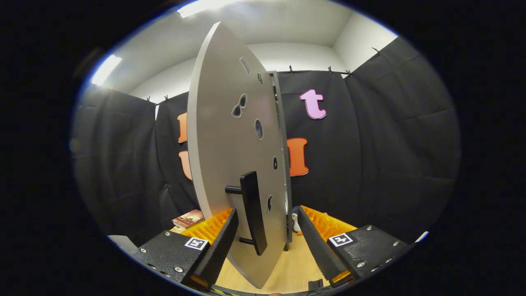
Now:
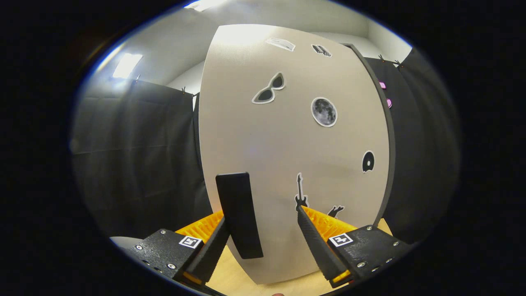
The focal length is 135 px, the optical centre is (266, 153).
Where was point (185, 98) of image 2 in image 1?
[148, 107]
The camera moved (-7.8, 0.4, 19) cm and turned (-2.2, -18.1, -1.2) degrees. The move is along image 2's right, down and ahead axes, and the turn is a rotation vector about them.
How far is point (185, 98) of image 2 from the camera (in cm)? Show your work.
Same point in image 1: (148, 107)
Lens distortion: too large to triangulate
Depth by eye ≈ 96.5 cm
